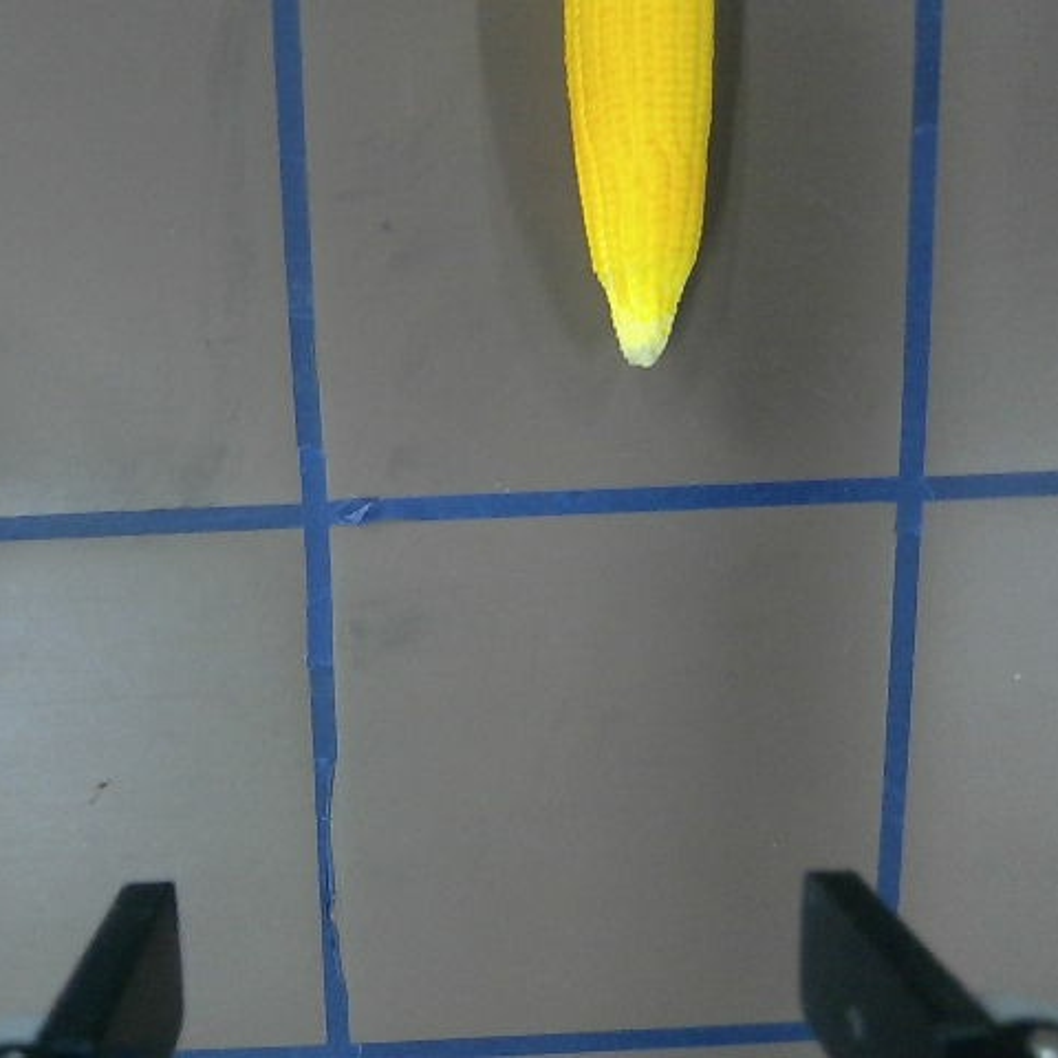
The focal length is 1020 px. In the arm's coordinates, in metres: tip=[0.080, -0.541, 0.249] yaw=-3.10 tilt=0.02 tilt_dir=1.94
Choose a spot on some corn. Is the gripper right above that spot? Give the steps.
Corn: pixel (635, 54)
Where the gripper would land: (435, 602)
Gap right in the image ≈ 0.066 m
Gap up in the image ≈ 0.192 m
Image right, in the arm's axes = (cos(yaw), sin(yaw)) = (cos(-3.10), sin(-3.10)) = (-0.999, -0.042)
Image up, in the arm's axes = (-sin(yaw), cos(yaw)) = (0.042, -0.999)
Move = gap right × image right + gap up × image up = 0.066 × (-0.999, -0.042) + 0.192 × (0.042, -0.999) = (-0.058, -0.195) m
Target = tip + move = (0.080, -0.541) + (-0.058, -0.195) = (0.022, -0.736) m
Length of the move = √((-0.058)² + (-0.195)²) = 0.203 m
Lined up (within 0.02 m)? 0.203 ≥ 0.02, so no
